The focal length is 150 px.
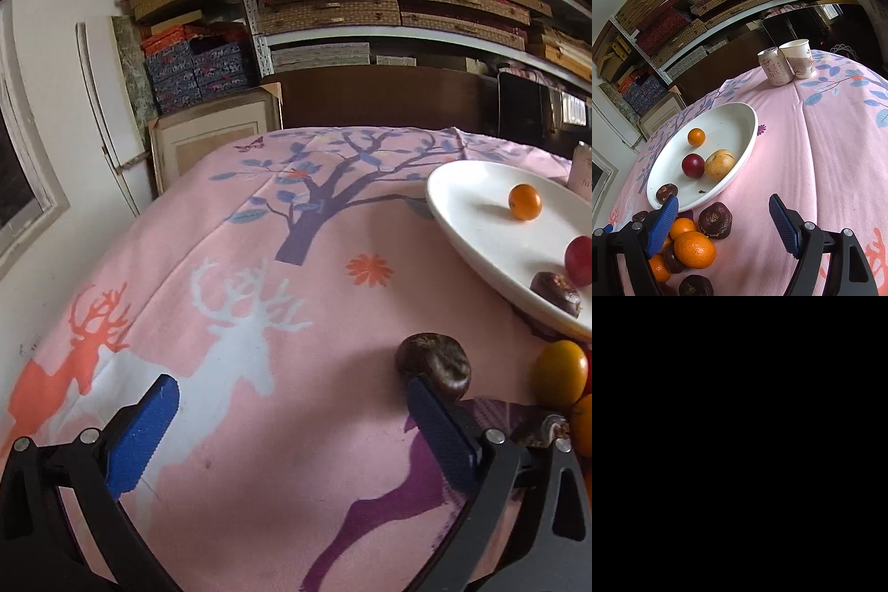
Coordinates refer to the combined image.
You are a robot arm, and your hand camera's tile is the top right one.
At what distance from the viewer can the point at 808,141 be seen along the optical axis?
0.586 ft

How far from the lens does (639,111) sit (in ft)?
4.378

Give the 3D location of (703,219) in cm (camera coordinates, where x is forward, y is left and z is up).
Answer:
(15.1, 4.1, -8.2)

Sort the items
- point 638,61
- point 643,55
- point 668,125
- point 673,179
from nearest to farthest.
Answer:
1. point 673,179
2. point 668,125
3. point 643,55
4. point 638,61

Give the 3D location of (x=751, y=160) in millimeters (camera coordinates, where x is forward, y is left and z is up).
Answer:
(210, -17, -18)

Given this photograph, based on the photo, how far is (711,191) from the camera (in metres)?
0.156

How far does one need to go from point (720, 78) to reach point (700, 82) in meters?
0.167

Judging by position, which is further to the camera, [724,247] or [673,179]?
[673,179]

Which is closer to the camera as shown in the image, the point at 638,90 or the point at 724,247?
the point at 724,247

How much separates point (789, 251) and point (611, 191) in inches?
56.58

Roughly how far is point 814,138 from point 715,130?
0.683 ft

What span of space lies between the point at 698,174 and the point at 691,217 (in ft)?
0.232

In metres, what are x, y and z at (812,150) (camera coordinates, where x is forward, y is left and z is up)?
(0.165, -0.089, -0.002)

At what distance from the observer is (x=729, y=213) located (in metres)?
0.155

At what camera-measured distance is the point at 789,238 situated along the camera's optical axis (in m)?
0.069

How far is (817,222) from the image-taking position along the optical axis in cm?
10.9

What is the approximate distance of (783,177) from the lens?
0.543 ft

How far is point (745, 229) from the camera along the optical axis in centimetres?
14.3

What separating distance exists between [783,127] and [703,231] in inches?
7.24

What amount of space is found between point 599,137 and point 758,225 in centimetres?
153.8

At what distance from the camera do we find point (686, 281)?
10.0 cm

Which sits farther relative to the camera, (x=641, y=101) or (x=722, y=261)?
(x=641, y=101)

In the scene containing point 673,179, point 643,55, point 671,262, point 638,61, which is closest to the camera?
point 671,262
